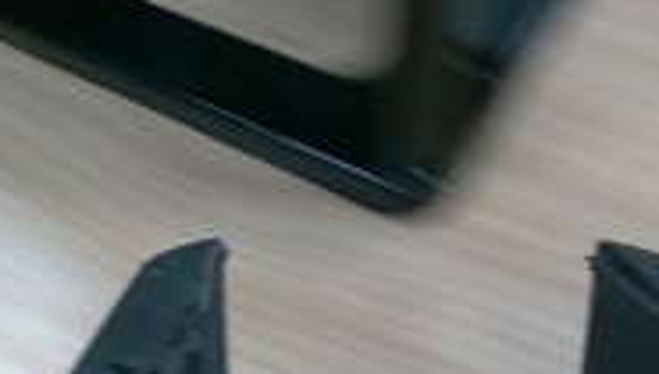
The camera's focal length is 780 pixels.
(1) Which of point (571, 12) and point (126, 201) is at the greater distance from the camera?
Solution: point (571, 12)
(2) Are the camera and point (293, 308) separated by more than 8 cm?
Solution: Yes
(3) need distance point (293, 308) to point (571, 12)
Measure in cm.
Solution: 13.0
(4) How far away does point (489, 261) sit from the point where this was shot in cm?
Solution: 19.0
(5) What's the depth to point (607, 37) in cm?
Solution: 23.5
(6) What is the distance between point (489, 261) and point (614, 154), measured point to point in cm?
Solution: 4.9
